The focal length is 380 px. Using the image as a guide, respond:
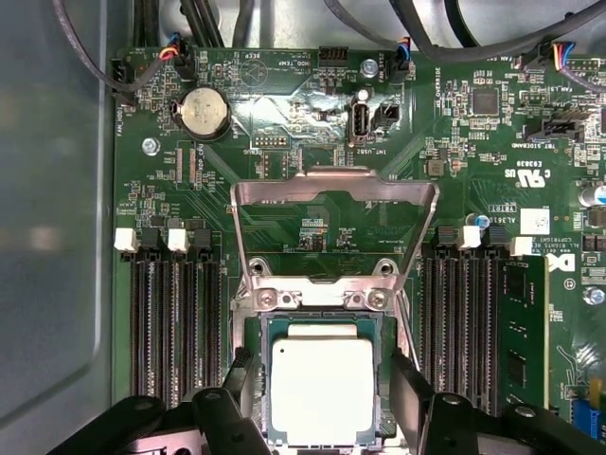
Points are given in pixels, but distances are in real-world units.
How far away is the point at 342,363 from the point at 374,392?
2.0 cm

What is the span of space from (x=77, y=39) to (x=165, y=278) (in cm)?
9.5

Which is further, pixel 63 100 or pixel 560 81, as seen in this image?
pixel 560 81

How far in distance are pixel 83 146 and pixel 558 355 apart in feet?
0.730

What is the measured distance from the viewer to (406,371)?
13.3 centimetres

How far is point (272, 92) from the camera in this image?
0.547ft

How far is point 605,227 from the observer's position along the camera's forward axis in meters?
0.168

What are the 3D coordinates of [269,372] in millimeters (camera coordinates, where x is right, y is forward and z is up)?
(-13, 159, -58)

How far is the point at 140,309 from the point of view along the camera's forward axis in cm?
16.1

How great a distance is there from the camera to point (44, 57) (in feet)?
0.406

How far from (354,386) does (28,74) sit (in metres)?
0.161

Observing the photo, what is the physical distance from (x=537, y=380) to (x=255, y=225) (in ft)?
0.412

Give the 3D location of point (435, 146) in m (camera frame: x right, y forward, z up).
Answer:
(0.060, 0.168, 0.040)

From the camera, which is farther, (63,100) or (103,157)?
(103,157)

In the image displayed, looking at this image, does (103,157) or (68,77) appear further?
(103,157)

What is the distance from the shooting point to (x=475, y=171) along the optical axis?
0.168 metres

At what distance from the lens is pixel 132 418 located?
0.091m

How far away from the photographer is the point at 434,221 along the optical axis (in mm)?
168

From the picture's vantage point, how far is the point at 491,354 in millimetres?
163

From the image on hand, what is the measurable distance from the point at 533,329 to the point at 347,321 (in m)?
0.071

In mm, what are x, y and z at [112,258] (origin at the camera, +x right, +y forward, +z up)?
(-83, 163, -10)
